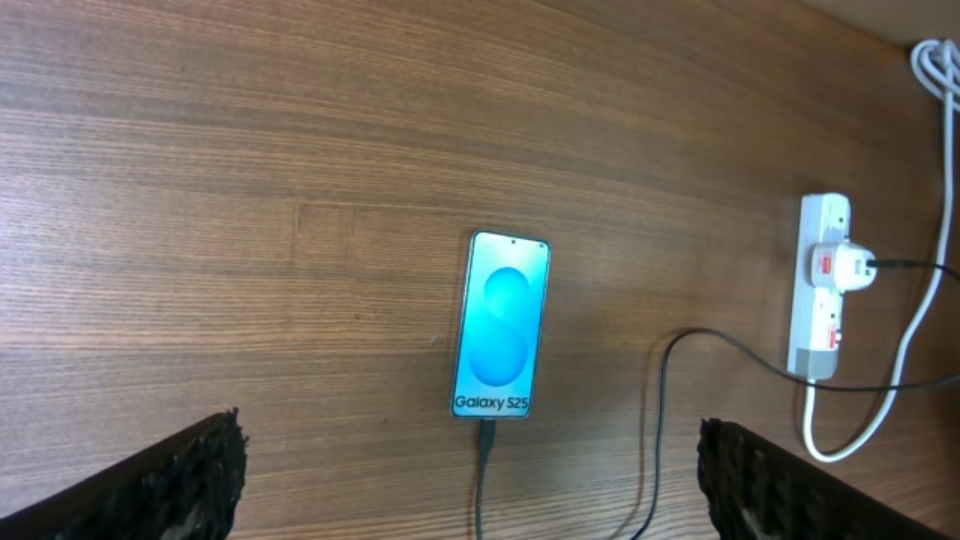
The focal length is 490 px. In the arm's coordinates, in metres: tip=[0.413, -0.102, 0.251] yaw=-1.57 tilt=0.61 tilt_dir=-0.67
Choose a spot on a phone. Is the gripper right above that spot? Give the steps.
Phone: at (507, 264)
Where the gripper would land: (326, 319)
Error right in the image ≈ 0.137 m
Error up in the image ≈ 0.041 m
Image right, in the arm's axes = (cos(yaw), sin(yaw)) = (cos(-1.57), sin(-1.57)) = (0.001, -1.000)
Image up, in the arm's axes = (-sin(yaw), cos(yaw)) = (1.000, 0.001)
Move = error right × image right + error up × image up = 0.137 × (0.001, -1.000) + 0.041 × (1.000, 0.001) = (0.041, -0.137) m
Goal = tip + move = (0.413, -0.102) + (0.041, -0.137) = (0.454, -0.239) m
Length of the move = √(0.041² + (-0.137)²) = 0.143 m
Lined up (within 0.02 m)? 0.143 ≥ 0.02, so no
